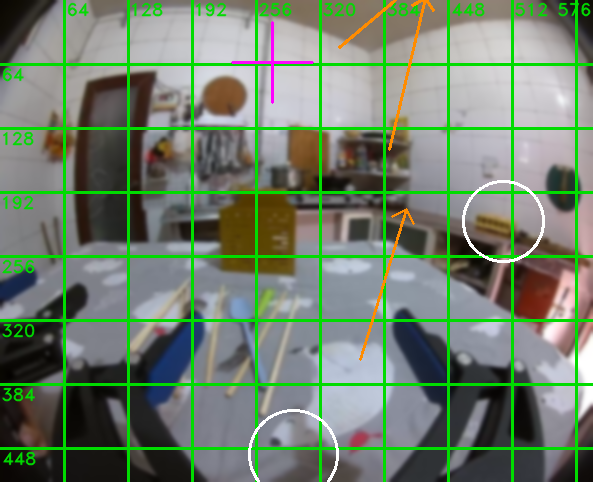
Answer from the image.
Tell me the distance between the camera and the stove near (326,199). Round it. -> 5 feet
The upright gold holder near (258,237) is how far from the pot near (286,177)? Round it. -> 4 feet
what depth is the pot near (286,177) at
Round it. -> 5 feet
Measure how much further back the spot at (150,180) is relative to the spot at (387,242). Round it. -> 2 feet
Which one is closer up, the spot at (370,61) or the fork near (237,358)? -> The fork near (237,358)
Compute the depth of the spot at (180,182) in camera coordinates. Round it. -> 5 feet
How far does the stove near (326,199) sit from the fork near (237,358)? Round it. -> 5 feet
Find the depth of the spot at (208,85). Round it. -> 5 feet
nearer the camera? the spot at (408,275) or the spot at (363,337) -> The spot at (363,337)
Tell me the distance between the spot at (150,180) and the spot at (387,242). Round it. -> 5 feet
